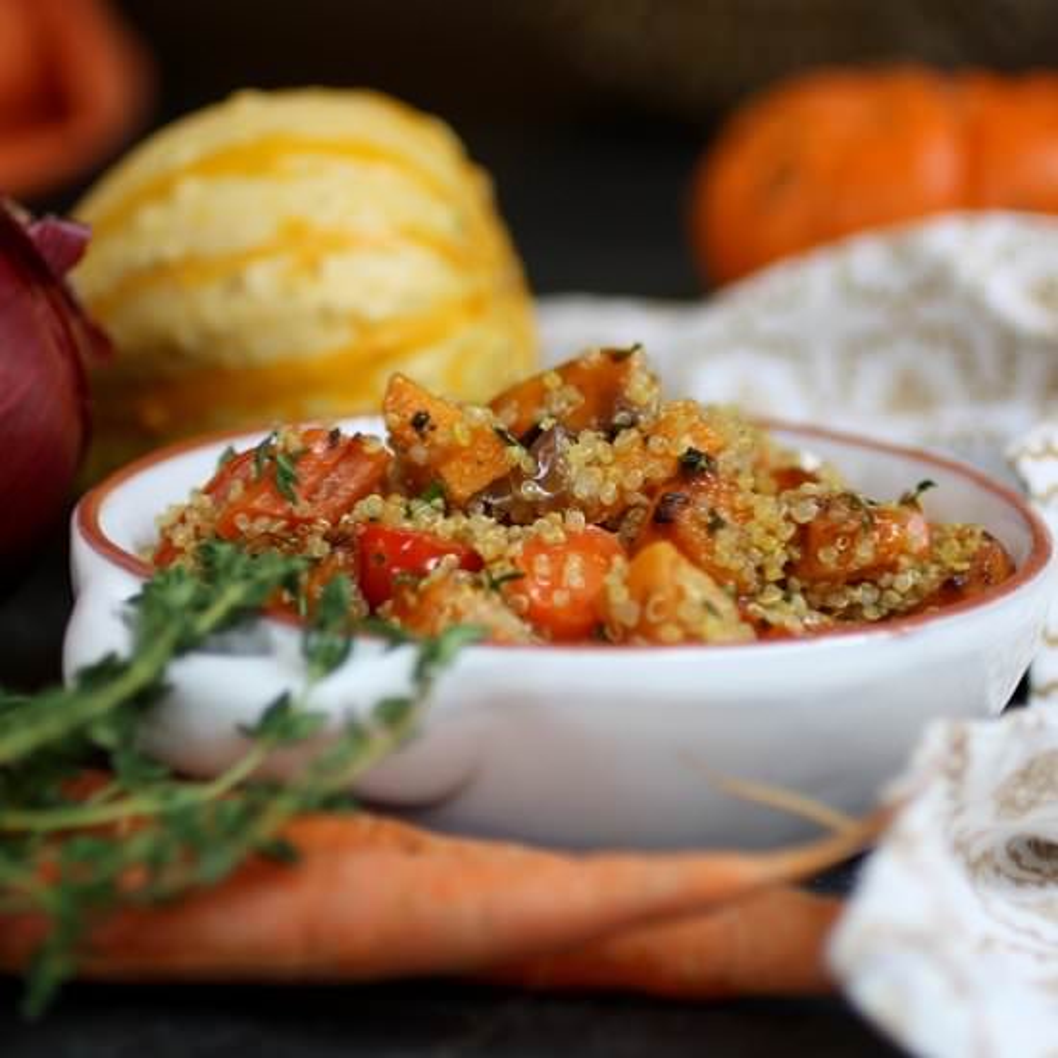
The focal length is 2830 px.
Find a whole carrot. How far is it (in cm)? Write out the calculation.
Pixel: (701, 953)
Edges: (489, 980), (828, 933)
Apparent size = sqrt((828 - 489)**2 + (980 - 933)**2) = 342 px
Physical size ~ 4.8 cm
Distance = focal length * physical size / apparent size = 2830 * 4.8 / 342 = 39.7 cm
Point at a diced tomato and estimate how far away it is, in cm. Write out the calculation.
Pixel: (310, 487)
Edges: (216, 503), (391, 456)
Apparent size = sqrt((391 - 216)**2 + (503 - 456)**2) = 181 px
Physical size ~ 2.9 cm
Distance = focal length * physical size / apparent size = 2830 * 2.9 / 181 = 45.3 cm
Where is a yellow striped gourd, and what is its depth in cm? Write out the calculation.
Pixel: (295, 270)
Edges: (83, 297), (506, 235)
Apparent size = sqrt((506 - 83)**2 + (297 - 235)**2) = 428 px
Physical size ~ 9.4 cm
Distance = focal length * physical size / apparent size = 2830 * 9.4 / 428 = 62.2 cm
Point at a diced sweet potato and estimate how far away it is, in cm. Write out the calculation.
Pixel: (581, 393)
Edges: (493, 410), (654, 379)
Apparent size = sqrt((654 - 493)**2 + (410 - 379)**2) = 164 px
Physical size ~ 2.7 cm
Distance = focal length * physical size / apparent size = 2830 * 2.7 / 164 = 46.6 cm
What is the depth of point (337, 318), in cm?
61.3
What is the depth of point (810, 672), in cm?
40.0
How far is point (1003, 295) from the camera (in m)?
0.622
